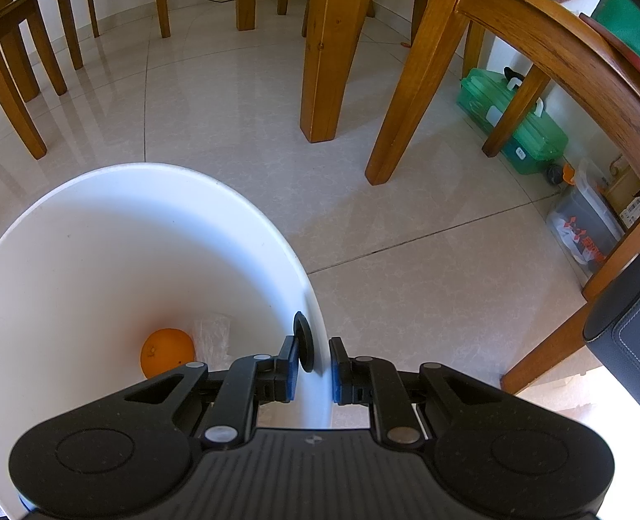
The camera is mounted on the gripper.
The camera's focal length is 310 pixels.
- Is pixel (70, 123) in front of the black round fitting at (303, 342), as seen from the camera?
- no
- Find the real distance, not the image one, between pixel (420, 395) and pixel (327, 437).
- 3.7 cm
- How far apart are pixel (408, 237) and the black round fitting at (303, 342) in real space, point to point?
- 41.0 cm
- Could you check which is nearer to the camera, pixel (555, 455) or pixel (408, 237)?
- pixel (555, 455)
